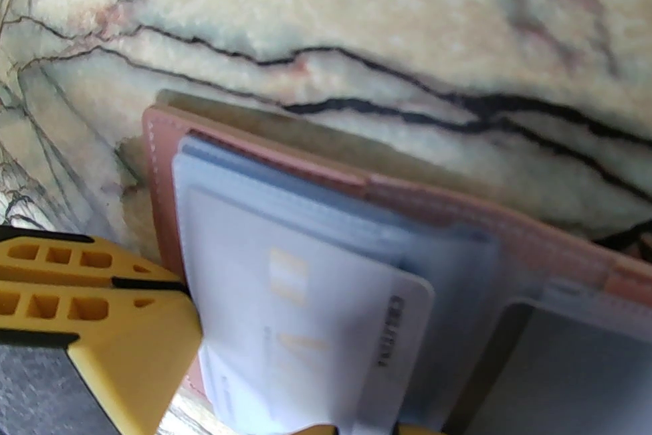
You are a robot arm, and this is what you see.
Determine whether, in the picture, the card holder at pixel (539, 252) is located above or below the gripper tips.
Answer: above
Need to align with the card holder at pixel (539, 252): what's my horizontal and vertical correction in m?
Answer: 0.024 metres right / 0.044 metres up
